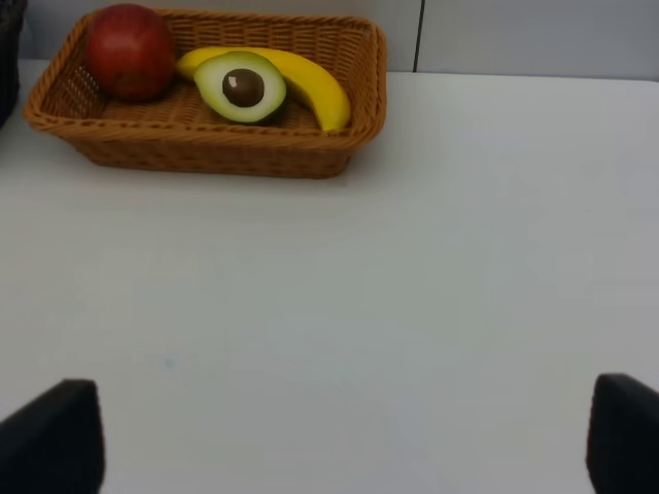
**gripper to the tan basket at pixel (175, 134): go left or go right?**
left

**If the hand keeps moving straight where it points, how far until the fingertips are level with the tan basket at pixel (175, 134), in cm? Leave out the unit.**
38.7

